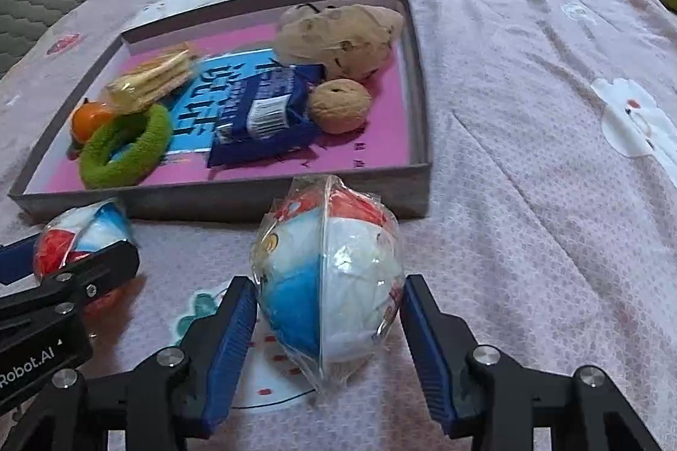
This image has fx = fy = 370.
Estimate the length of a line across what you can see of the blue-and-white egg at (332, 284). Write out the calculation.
Real size ~ 5.1 cm
Endpoints: (259, 230), (390, 327)
Size in the image = sqrt((390 - 259)**2 + (327 - 230)**2) = 163 px
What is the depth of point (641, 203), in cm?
14.0
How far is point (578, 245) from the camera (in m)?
0.139
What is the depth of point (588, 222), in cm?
14.4
